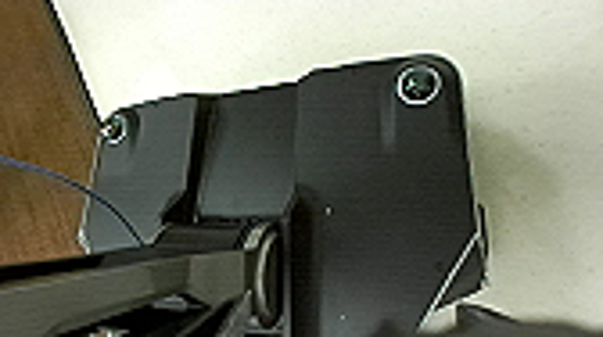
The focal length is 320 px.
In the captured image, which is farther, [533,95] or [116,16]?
[116,16]

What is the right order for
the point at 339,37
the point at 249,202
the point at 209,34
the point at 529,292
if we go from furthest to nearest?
the point at 209,34, the point at 339,37, the point at 529,292, the point at 249,202

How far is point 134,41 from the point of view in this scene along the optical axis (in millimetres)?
1006

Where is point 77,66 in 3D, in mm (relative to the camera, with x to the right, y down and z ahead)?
(-744, -340, 1079)

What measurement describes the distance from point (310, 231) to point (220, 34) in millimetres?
696

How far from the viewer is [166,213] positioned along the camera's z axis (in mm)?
519

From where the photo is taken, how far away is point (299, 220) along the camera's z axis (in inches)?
17.42

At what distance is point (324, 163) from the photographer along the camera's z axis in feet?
1.490

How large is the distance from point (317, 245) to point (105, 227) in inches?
15.61

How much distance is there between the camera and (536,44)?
0.647m

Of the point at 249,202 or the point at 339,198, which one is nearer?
the point at 339,198

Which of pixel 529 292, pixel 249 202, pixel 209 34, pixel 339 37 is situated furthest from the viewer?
pixel 209 34

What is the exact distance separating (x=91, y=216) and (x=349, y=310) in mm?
490

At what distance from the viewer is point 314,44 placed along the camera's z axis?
0.810m

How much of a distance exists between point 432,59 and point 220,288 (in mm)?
387

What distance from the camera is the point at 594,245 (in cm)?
58.0

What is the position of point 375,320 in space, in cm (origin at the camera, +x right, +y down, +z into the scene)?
(9.1, 18.7, 39.4)

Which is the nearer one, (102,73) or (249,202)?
(249,202)

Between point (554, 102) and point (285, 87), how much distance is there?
1.713ft

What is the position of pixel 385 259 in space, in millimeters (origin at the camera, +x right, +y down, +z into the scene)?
(106, 115, 405)

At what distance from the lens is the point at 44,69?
1.037m

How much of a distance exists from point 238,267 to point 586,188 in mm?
644

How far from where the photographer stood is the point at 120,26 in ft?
3.394
